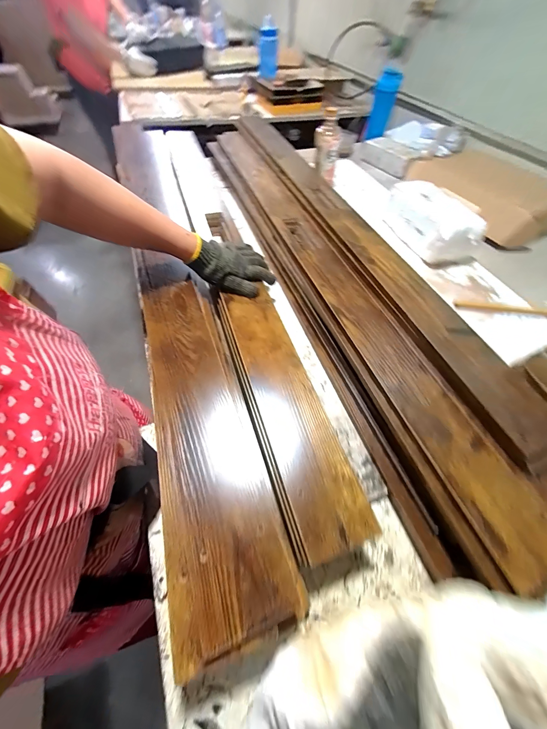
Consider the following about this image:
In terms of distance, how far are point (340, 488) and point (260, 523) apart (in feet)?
0.325

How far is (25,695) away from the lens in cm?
72.0

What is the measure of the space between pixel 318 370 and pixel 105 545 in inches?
14.34

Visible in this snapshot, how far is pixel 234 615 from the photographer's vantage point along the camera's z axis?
0.723 feet

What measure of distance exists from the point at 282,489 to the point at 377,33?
212.0 cm

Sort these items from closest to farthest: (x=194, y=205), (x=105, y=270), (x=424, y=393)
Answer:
1. (x=424, y=393)
2. (x=194, y=205)
3. (x=105, y=270)

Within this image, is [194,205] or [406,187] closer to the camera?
[406,187]

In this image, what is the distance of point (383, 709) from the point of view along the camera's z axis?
0.367 feet

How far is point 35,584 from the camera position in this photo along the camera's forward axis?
15.9cm

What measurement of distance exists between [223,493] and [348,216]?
0.599m

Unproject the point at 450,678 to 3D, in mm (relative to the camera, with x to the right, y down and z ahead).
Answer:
(73, 130, 110)

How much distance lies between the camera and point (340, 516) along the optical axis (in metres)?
0.291

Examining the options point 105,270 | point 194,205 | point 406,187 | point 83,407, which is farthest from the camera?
point 105,270

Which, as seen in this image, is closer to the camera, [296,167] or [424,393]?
[424,393]

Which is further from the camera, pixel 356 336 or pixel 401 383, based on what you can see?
pixel 356 336

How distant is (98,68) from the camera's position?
70.85 inches

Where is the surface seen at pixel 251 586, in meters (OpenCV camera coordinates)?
(-0.020, 0.196, 0.234)

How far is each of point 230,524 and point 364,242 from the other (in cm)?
54.2

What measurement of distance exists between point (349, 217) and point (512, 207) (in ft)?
1.725

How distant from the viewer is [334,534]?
280 millimetres

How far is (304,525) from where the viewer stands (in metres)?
0.283

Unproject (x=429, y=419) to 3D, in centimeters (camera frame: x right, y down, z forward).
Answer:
(20.5, 7.2, 34.9)

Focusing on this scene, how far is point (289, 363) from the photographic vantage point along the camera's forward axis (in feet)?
1.325
